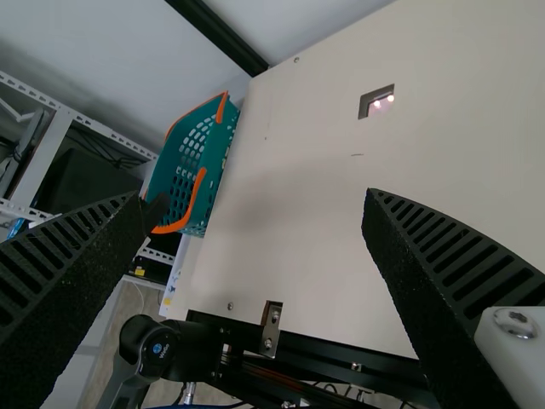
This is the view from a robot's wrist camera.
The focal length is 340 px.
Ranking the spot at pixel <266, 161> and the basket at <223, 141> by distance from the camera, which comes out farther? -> the basket at <223, 141>
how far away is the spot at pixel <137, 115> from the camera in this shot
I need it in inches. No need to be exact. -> 51 inches
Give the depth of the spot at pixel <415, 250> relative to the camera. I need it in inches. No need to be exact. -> 3 inches
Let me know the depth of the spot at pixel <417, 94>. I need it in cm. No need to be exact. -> 50 centimeters
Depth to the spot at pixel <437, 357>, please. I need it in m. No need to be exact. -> 0.08 meters
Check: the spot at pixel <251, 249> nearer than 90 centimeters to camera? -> yes
